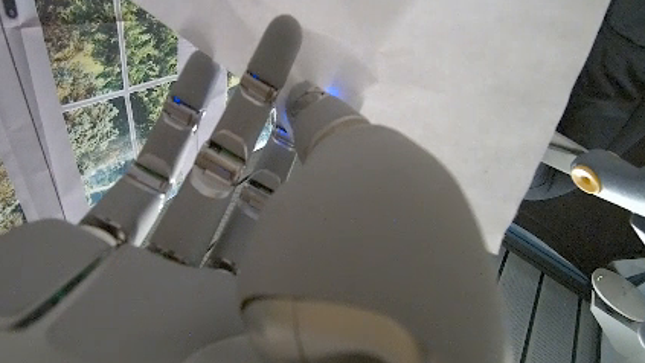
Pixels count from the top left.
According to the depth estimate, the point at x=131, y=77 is 23.0 inches from the camera.
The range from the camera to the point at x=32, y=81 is 17.8 inches.
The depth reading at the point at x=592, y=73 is 45.0 inches.
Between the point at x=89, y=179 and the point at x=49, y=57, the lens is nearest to the point at x=49, y=57.
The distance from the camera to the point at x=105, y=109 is 22.3 inches.
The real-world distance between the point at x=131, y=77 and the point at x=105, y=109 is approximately 2.9 inches.
